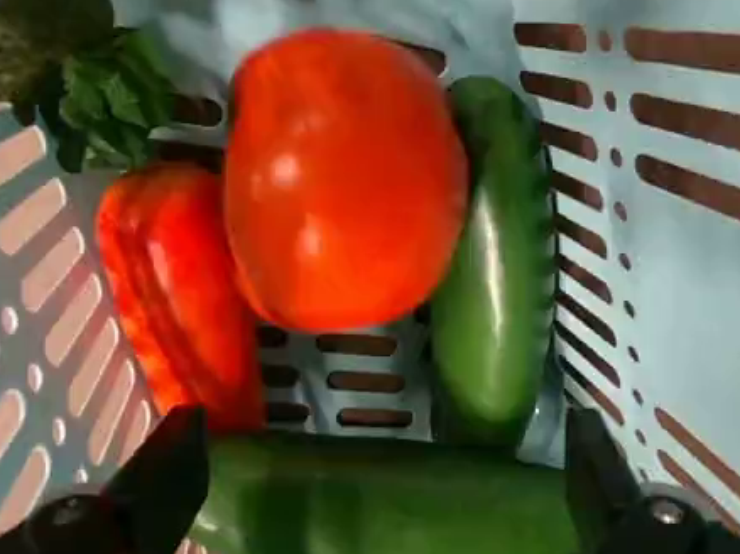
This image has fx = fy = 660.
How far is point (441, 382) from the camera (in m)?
0.238
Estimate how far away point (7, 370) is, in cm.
15.0
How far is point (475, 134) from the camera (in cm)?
21.8
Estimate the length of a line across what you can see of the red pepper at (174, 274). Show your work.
Real span: about 8.8 cm
Opposite edges: (146, 167), (214, 427)
Apparent span = sqrt((214 - 146)^2 + (427 - 167)^2) = 269 px
